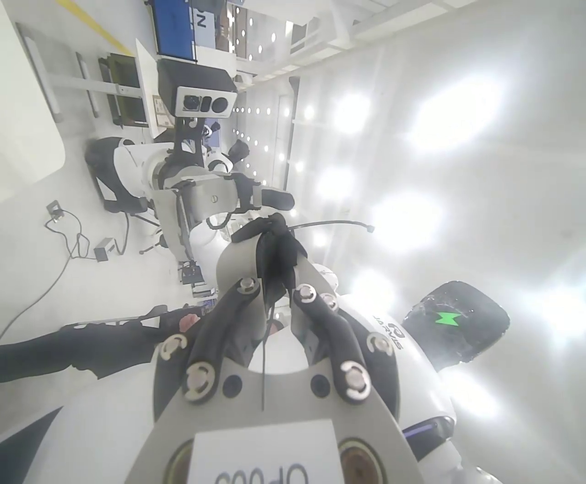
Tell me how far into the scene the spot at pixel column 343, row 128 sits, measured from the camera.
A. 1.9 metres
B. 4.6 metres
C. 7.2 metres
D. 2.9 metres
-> B
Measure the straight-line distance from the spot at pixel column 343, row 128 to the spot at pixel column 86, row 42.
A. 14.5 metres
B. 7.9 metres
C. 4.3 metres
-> C
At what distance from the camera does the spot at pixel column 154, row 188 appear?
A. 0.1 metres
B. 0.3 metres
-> B
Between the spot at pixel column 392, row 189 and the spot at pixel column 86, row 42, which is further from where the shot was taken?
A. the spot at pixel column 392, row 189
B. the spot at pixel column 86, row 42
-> A
